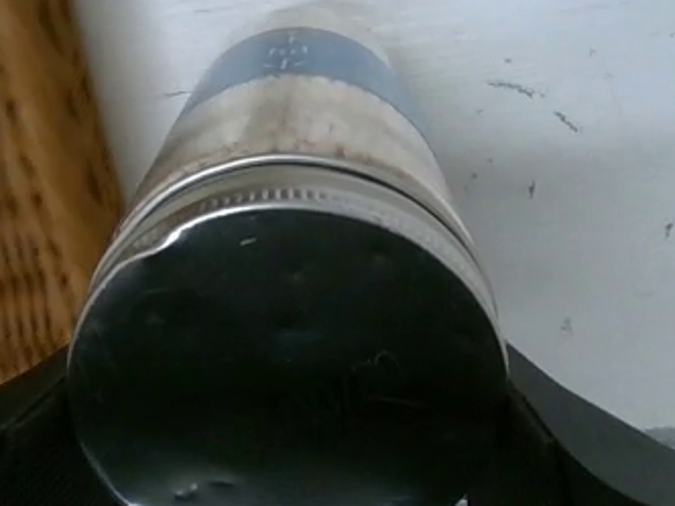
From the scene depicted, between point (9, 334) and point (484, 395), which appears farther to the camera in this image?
point (9, 334)

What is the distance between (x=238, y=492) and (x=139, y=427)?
0.055 feet

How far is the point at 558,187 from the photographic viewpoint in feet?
0.913

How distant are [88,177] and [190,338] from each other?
0.162m

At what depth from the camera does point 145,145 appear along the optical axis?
11.08 inches

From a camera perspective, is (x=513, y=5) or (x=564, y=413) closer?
(x=564, y=413)

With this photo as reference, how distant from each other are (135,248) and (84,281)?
14.7 centimetres

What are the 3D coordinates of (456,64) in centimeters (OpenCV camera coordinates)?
(4.0, -6.3, 26.5)

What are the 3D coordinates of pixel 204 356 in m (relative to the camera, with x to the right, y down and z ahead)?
(-0.017, 0.013, 0.102)

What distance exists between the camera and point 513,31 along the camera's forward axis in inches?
10.23

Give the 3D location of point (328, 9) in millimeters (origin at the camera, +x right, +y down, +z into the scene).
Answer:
(-3, -80, 261)

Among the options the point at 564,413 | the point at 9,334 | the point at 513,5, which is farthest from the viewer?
the point at 9,334

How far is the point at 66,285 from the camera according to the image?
0.776 ft

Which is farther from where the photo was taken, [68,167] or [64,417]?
[68,167]

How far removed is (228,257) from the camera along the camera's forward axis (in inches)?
3.81

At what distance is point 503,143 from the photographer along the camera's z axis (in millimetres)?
274

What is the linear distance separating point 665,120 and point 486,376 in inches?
7.73

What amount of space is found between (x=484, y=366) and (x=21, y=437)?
0.058 m

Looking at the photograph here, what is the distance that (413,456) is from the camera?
0.109 meters

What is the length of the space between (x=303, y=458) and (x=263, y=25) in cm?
18.8

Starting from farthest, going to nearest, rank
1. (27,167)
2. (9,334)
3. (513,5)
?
1. (9,334)
2. (513,5)
3. (27,167)

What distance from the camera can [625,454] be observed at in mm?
84

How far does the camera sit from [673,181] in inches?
10.82
